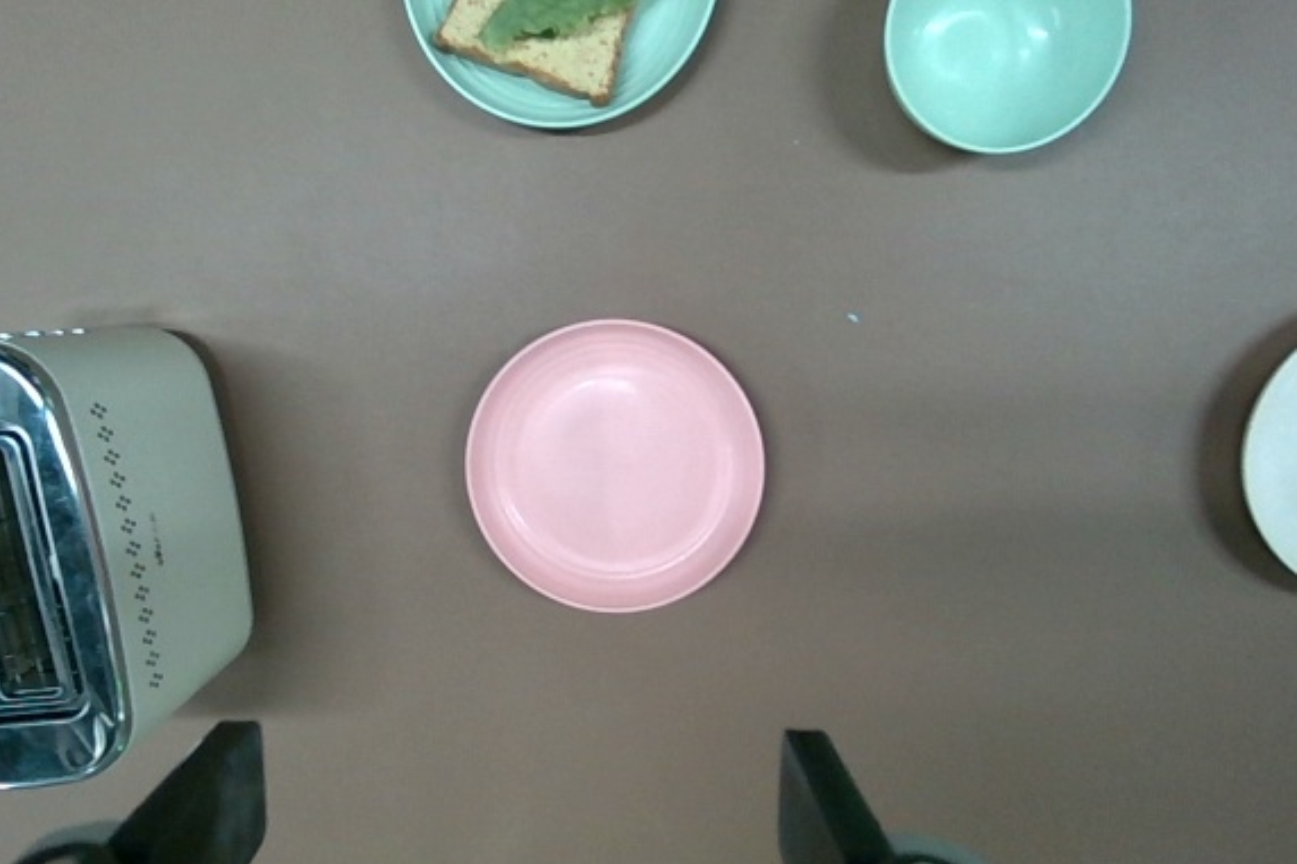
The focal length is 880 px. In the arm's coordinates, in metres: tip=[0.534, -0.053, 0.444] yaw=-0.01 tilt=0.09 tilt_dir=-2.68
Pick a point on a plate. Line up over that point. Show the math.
Plate: pixel (613, 447)
Where the gripper would land: (615, 451)
Error right in the picture ≈ -0.002 m
Error up in the picture ≈ 0.002 m
Picture right, in the arm's axes = (cos(yaw), sin(yaw)) = (cos(-0.01), sin(-0.01)) = (1.000, -0.010)
Picture up, in the arm's axes = (-sin(yaw), cos(yaw)) = (0.010, 1.000)
Move = error right · picture right + error up · picture up = -0.002 · (1.000, -0.010) + 0.002 · (0.010, 1.000) = (-0.002, 0.002) m
Goal = tip + move = (0.534, -0.053) + (-0.002, 0.002) = (0.532, -0.051) m
Distance to move = √((-0.002)² + 0.002²) = 0.003 m
Lined up before moving (within 0.02 m)? 0.003 < 0.02, so yes
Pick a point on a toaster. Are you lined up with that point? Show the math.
Toaster: pixel (64, 456)
Where the gripper would land: (615, 451)
Error right in the picture ≈ -0.282 m
Error up in the picture ≈ 0.023 m
Picture right, in the arm's axes = (cos(yaw), sin(yaw)) = (cos(-0.01), sin(-0.01)) = (1.000, -0.010)
Picture up, in the arm's axes = (-sin(yaw), cos(yaw)) = (0.010, 1.000)
Move = error right · picture right + error up · picture up = -0.282 · (1.000, -0.010) + 0.023 · (0.010, 1.000) = (-0.282, 0.026) m
Goal = tip + move = (0.534, -0.053) + (-0.282, 0.026) = (0.252, -0.027) m
Distance to move = √((-0.282)² + 0.026²) = 0.283 m
Lined up (within 0.02 m)? 0.283 ≥ 0.02, so no
